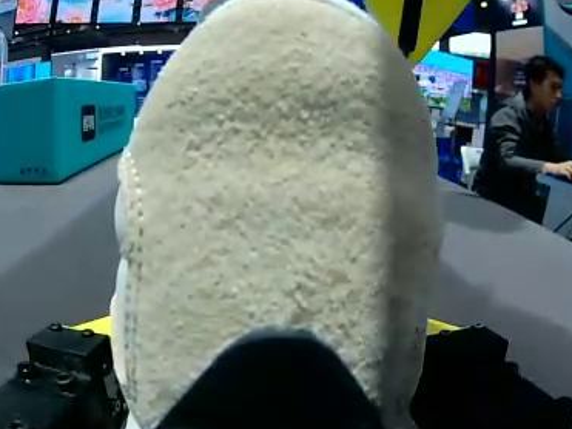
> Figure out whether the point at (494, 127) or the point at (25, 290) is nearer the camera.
The point at (25, 290)
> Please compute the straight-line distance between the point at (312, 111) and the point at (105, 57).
5615 mm
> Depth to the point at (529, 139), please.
1157 mm
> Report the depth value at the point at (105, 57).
4197 mm
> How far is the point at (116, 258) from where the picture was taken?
206 mm
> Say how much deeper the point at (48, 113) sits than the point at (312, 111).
265 mm
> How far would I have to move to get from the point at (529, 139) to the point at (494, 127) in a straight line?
190 mm
